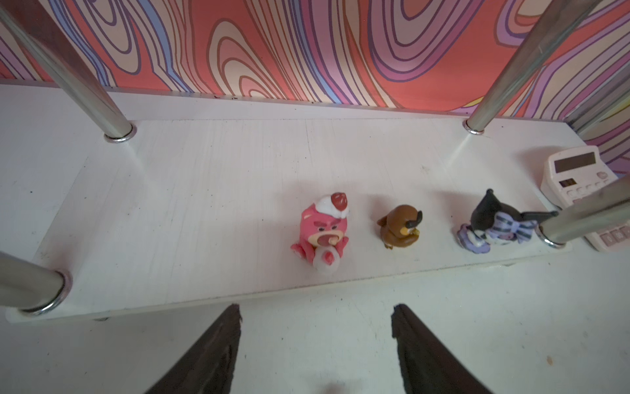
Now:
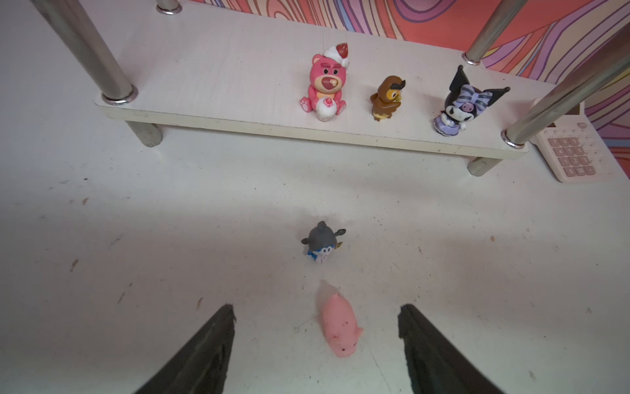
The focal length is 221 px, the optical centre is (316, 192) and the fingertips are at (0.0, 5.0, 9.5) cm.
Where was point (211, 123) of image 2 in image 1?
[176, 306]
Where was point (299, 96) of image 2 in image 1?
[289, 238]
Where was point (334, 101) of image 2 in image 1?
[335, 254]
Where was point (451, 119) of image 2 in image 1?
[483, 241]
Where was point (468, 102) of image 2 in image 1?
[507, 233]
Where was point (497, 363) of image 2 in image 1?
out of view
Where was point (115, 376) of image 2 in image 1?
out of view
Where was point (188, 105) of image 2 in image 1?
[143, 286]
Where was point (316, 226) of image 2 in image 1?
out of view
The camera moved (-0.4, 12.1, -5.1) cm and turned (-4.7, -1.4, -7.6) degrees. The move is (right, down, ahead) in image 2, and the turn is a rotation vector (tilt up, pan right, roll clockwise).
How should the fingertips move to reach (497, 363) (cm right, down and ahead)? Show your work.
Match in image 1: out of view, so can't triangulate
Depth by eye ≈ 22.6 cm
Right of the camera ≈ 18.6 cm
Down from the camera ≈ 16.4 cm
Offset = (right, down, depth) - fingertips = (18.6, 16.4, 22.6) - (0.0, 5.0, 9.5) = (18.6, 11.4, 13.1) cm
Between the fingers? no
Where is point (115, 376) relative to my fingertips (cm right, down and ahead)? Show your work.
Match in image 1: out of view, so can't triangulate
Depth by eye ≈ 17.8 cm
Right of the camera ≈ -16.2 cm
Down from the camera ≈ 13.9 cm
Offset = (right, down, depth) - fingertips = (-16.2, 13.9, 17.8) - (0.0, 5.0, 9.5) = (-16.2, 8.9, 8.3) cm
Between the fingers? no
